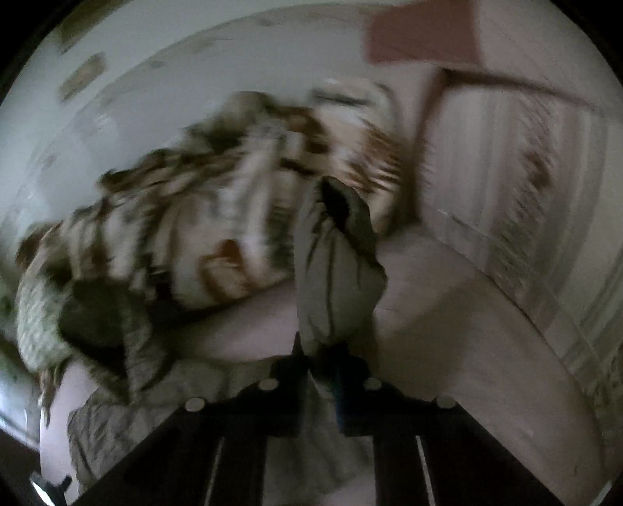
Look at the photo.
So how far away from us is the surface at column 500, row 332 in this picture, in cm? 26.7 cm or so.
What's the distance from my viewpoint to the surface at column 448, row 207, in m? The depth is 0.382 m.
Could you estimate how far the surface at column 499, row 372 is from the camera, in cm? I'd say 22.3 cm.
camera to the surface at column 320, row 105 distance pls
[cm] Depth: 48.3 cm.
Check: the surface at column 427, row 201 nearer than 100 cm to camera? yes
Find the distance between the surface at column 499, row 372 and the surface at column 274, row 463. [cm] About 32.9 cm, straight-line.
